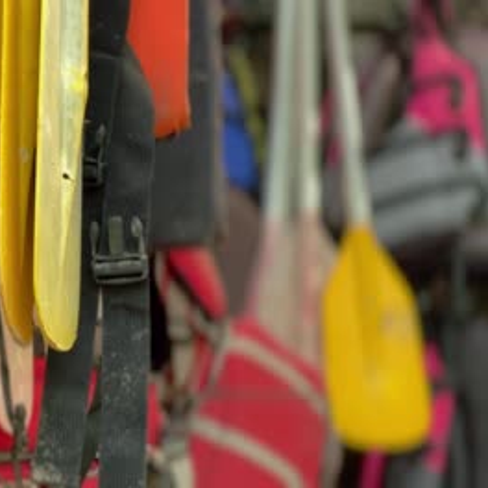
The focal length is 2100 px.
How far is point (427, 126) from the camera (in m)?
4.426
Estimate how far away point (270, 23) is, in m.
4.659
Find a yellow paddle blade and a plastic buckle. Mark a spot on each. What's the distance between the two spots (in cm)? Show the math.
Yellow paddle blade: pixel (374, 350), depth ≈ 425.3 cm
Plastic buckle: pixel (119, 256), depth ≈ 218.1 cm
Difference in the image plane ≈ 51.8 cm
Depth difference = 425.3 − 218.1 = 207.2 cm
Distance = √(difference in the image plane² + depth difference²) = √(51.8² + 207.2²) = 213.6 cm
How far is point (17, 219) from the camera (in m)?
2.100
